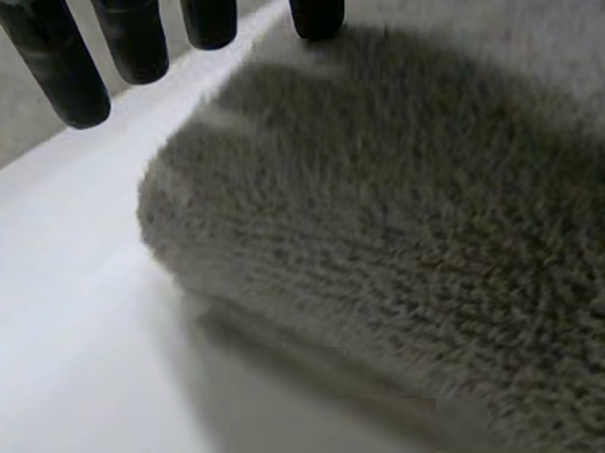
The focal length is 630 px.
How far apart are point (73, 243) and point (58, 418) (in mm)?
138

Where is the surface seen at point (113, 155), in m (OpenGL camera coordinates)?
(-0.124, 0.047, -0.429)

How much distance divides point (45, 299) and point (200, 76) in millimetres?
288

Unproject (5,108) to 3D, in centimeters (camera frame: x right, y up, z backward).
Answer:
(-27.4, 10.8, -60.6)

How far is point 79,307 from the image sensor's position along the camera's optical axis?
24.9 cm

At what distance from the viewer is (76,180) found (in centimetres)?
41.7

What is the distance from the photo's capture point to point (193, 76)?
527 mm

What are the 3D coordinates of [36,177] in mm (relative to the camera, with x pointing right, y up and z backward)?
(-201, 36, -493)

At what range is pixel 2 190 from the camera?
1.690ft

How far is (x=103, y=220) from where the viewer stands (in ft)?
1.05

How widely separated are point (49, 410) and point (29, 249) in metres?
0.16

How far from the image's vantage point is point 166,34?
2.125ft

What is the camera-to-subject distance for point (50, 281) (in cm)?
28.7

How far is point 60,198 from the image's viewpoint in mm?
398

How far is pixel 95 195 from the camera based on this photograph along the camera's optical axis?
1.197 ft
